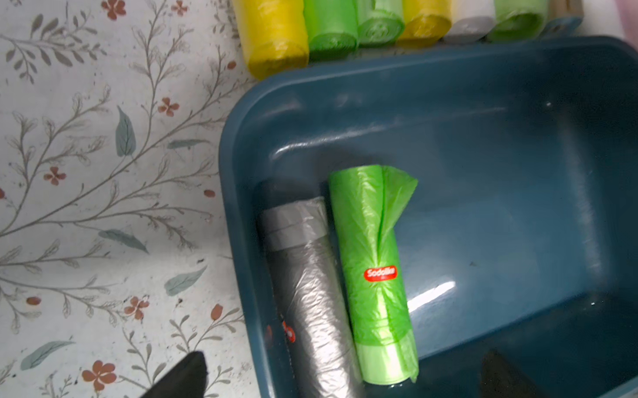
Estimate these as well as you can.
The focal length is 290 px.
- How far is point column 7, row 356 from where the picture was taken in centimeters?
- 20.7 centimeters
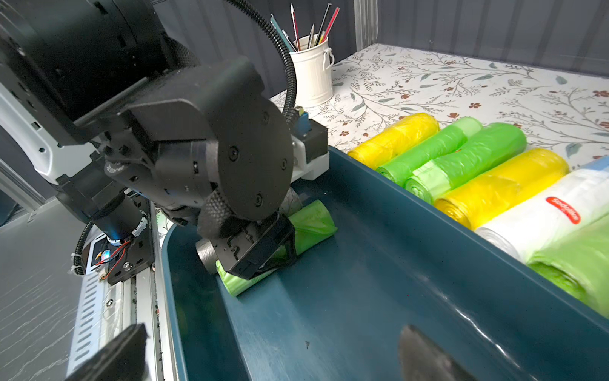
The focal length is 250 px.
- How far is point column 379, row 150 from where the picture was taken in centimeters?
- 36.6 centimeters
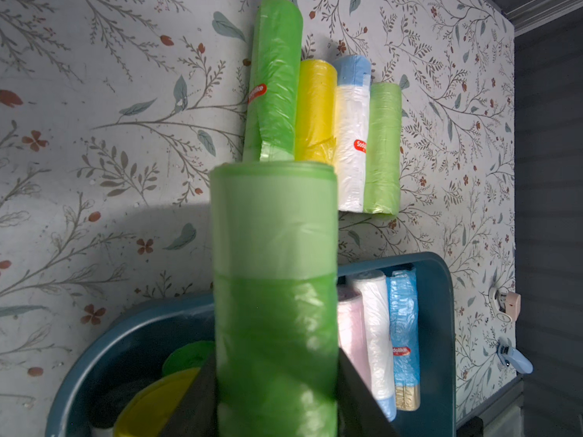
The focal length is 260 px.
- How far is point column 290, row 208 from where the picture was taken in centimeters?
- 6.7 centimeters
